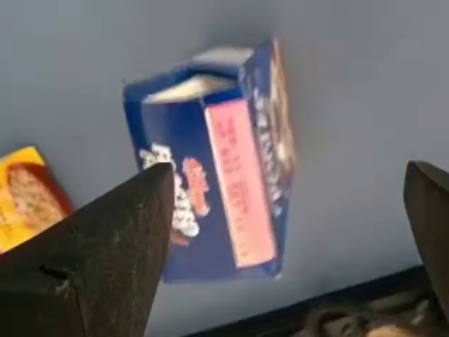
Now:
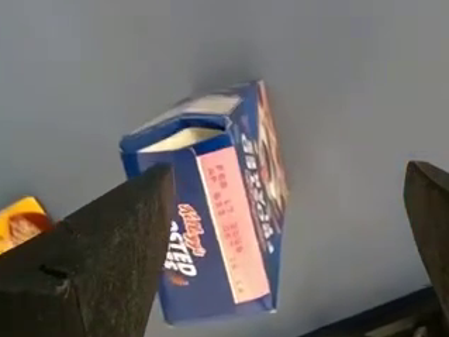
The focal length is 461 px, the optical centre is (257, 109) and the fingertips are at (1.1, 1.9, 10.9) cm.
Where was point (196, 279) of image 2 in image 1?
[198, 239]
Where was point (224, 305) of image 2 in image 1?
[226, 268]
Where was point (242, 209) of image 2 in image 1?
[250, 168]
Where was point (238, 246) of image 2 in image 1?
[244, 206]
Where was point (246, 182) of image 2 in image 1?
[256, 141]
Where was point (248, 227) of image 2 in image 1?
[255, 188]
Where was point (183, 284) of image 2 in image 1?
[184, 244]
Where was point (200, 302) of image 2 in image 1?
[201, 263]
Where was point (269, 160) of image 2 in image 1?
[279, 120]
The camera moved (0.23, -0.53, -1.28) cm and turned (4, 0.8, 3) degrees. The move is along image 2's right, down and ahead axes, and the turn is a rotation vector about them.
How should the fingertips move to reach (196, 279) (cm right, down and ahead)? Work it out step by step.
Same point in image 1: (198, 239)
Lens distortion: small
With the camera's turn undone = (198, 239) rotated by (-4, -0.8, -3) degrees = (198, 278)
Parallax in x = 198 − 196 = 2 px, too small to triangulate
Estimated depth ≈ 16.1 cm
Right of the camera = (x − centre x) × depth ÷ focal length = (196 − 257) × 16.1 ÷ 461 = -2.1 cm
Down from the camera = (y − centre y) × depth ÷ focal length = (279 − 109) × 16.1 ÷ 461 = 5.9 cm
Offset = (right, down, depth) − fingertips = (-2.1, 5.9, 16.1) − (1.1, 1.9, 10.9) = (-3.2, 4.0, 5.2) cm
Between the fingers? no
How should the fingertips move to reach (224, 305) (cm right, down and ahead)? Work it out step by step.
Same point in image 1: (226, 268)
Lens distortion: small
With the camera's turn undone = (226, 268) rotated by (-4, -0.8, -3) degrees = (228, 307)
Parallax in x = 228 − 224 = 4 px, too small to triangulate
Estimated depth ≈ 16.2 cm
Right of the camera = (x − centre x) × depth ÷ focal length = (224 − 257) × 16.2 ÷ 461 = -1.2 cm
Down from the camera = (y − centre y) × depth ÷ focal length = (305 − 109) × 16.2 ÷ 461 = 6.9 cm
Offset = (right, down, depth) − fingertips = (-1.2, 6.9, 16.2) − (1.1, 1.9, 10.9) = (-2.3, 5.0, 5.3) cm
Between the fingers? no
